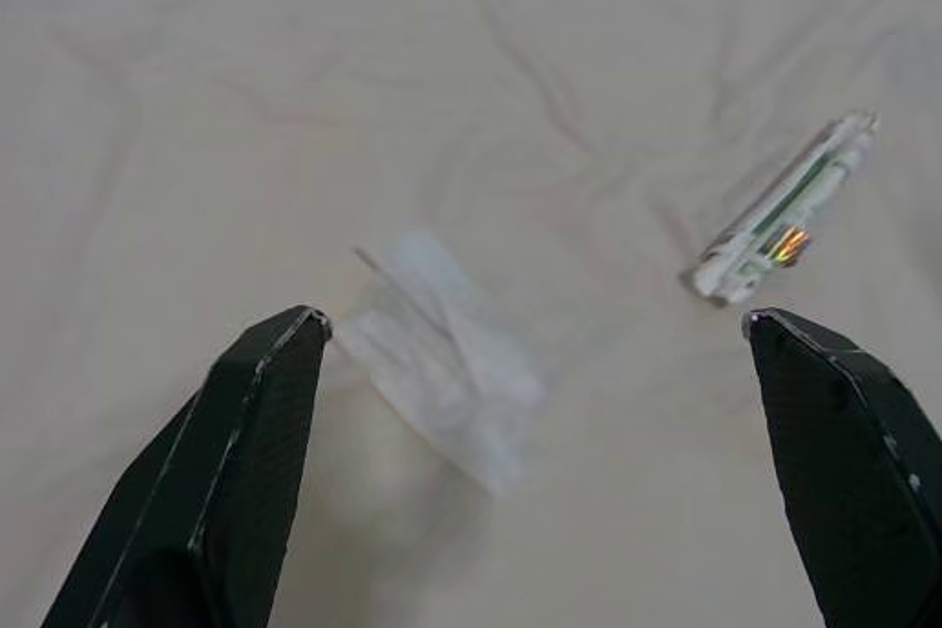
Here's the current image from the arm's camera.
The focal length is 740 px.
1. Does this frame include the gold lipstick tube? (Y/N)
N
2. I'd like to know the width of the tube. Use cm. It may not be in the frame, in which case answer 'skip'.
3 centimetres
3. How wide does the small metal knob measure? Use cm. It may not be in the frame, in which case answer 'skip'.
skip
